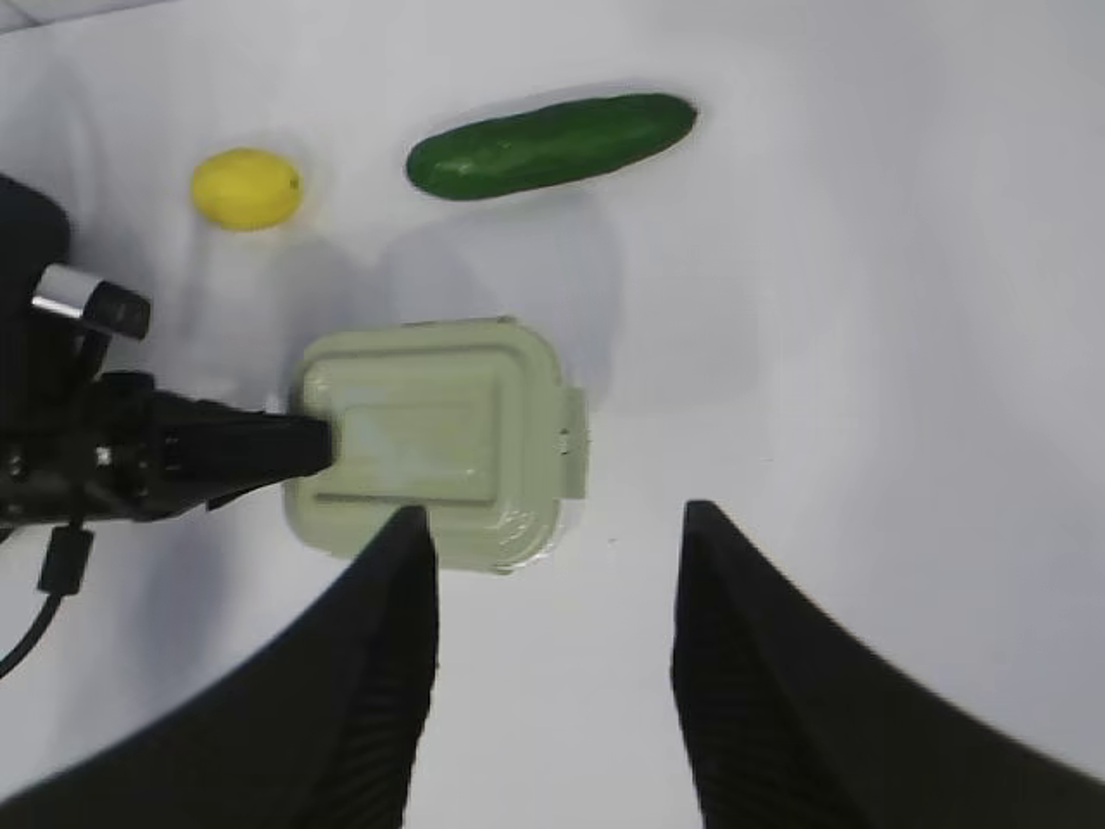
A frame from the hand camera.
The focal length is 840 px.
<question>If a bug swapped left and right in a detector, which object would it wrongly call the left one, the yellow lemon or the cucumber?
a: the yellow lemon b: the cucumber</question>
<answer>b</answer>
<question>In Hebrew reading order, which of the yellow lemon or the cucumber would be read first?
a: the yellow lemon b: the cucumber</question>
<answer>b</answer>
